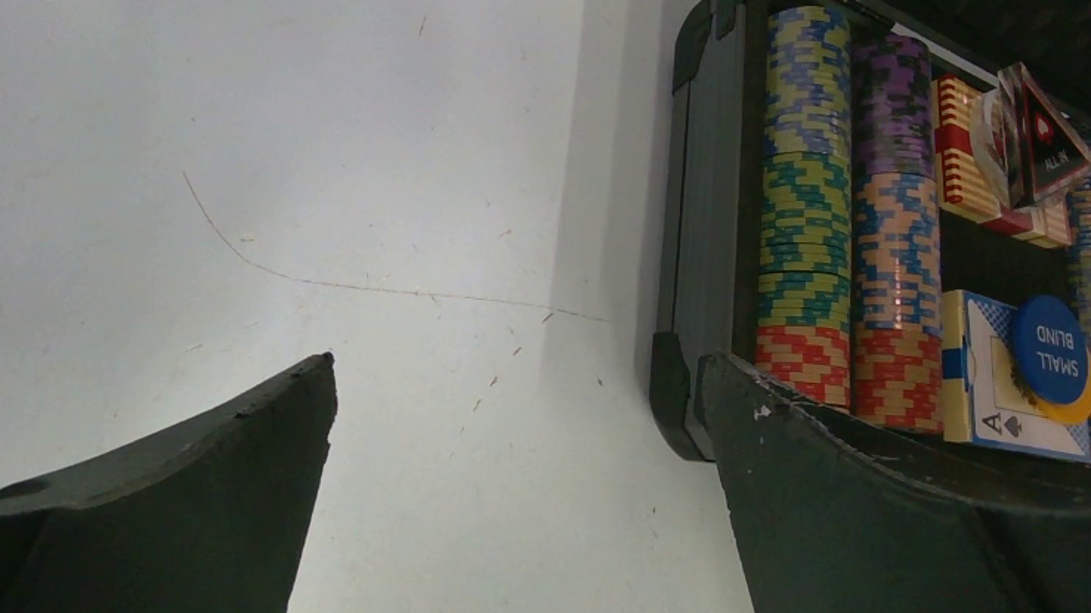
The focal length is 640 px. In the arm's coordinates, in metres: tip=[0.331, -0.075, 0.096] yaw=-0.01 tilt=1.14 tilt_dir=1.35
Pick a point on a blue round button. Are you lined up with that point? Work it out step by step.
Blue round button: at (1047, 340)
Going straight down, the gripper lands at: (417, 393)
Error right in the picture ≈ 0.266 m
Error up in the picture ≈ 0.024 m
Picture right, in the arm's axes = (cos(yaw), sin(yaw)) = (cos(-0.01), sin(-0.01)) = (1.000, -0.010)
Picture up, in the arm's axes = (-sin(yaw), cos(yaw)) = (0.010, 1.000)
Move = error right × picture right + error up × picture up = 0.266 × (1.000, -0.010) + 0.024 × (0.010, 1.000) = (0.266, 0.021) m
Goal = tip + move = (0.331, -0.075) + (0.266, 0.021) = (0.597, -0.054) m
Distance to move = √(0.266² + 0.021²) = 0.267 m
Lined up (within 0.02 m)? 0.267 ≥ 0.02, so no
